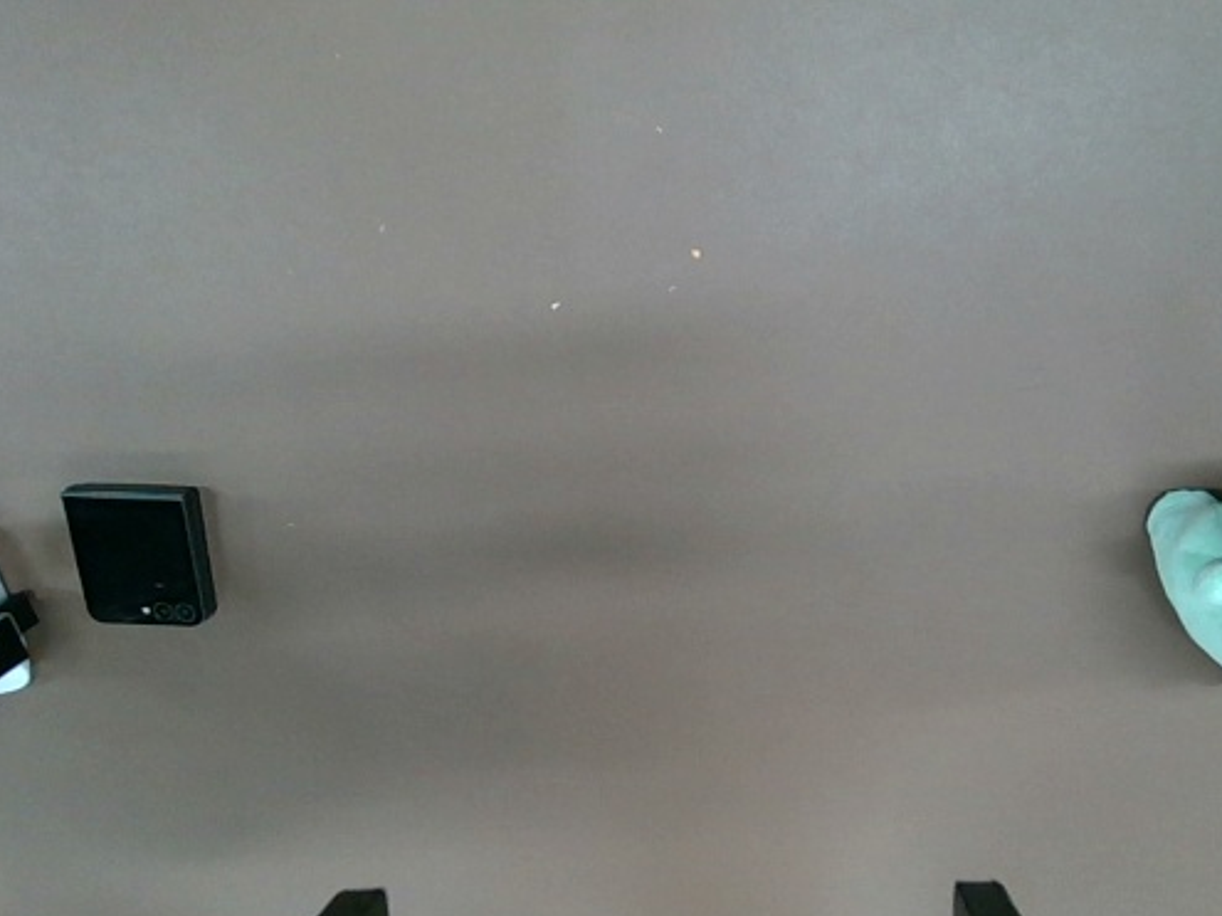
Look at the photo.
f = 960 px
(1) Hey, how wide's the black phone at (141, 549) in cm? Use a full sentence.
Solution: The black phone at (141, 549) is approximately 7.7 cm in width.
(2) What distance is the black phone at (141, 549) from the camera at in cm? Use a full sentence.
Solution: The black phone at (141, 549) sits 54.9 cm from the camera.
